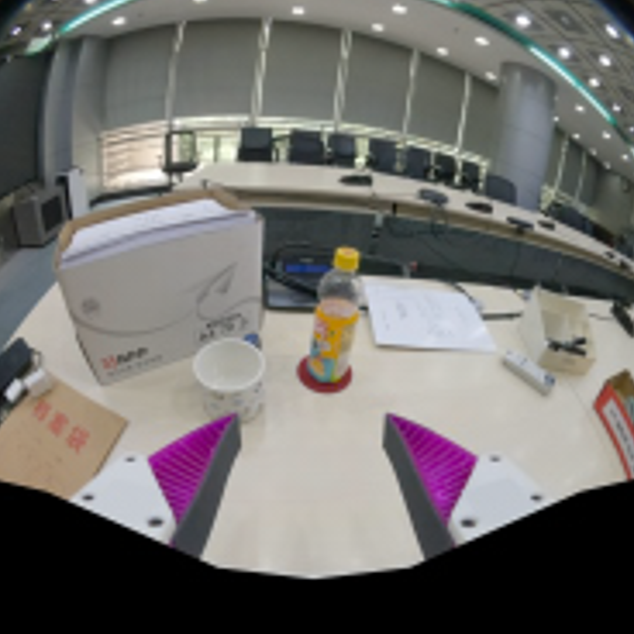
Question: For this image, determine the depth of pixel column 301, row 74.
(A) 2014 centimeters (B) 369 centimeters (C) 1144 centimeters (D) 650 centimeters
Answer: B

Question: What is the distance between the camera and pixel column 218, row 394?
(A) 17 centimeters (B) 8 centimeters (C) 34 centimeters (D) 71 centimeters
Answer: C

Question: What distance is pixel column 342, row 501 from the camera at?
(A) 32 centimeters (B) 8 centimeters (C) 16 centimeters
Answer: A

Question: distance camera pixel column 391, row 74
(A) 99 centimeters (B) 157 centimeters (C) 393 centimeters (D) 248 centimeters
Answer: C

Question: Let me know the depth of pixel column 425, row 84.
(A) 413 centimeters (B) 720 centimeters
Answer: A

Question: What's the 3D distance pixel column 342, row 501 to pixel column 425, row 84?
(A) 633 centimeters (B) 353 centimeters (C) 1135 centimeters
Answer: A

